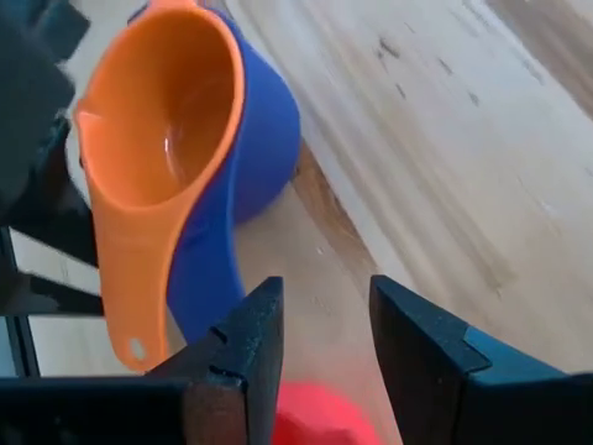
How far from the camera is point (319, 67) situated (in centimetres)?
18.4

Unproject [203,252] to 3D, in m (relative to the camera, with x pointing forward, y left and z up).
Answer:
(0.133, 0.031, -0.010)

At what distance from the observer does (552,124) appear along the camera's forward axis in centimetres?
13.8

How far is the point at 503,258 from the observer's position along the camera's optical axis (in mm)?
140

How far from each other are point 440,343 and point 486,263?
0.085 metres

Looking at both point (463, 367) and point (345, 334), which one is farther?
point (345, 334)

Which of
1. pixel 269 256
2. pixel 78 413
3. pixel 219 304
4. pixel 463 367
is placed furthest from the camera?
pixel 269 256

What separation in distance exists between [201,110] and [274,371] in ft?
0.433

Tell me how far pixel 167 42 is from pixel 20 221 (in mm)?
93

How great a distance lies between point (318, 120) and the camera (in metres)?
0.181

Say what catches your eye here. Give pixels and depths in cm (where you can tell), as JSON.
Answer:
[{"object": "dark purple cup", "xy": [255, 136]}, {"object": "orange measuring cup", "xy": [156, 118], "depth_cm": 18.2}]

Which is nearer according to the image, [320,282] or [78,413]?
[78,413]

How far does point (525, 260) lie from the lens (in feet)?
0.449

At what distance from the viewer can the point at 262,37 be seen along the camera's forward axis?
202 mm

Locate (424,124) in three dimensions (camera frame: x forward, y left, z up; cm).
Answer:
(15.8, -5.0, 3.9)

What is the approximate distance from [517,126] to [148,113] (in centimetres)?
15.0

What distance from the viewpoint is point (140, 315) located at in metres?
0.146

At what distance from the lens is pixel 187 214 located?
0.439 feet
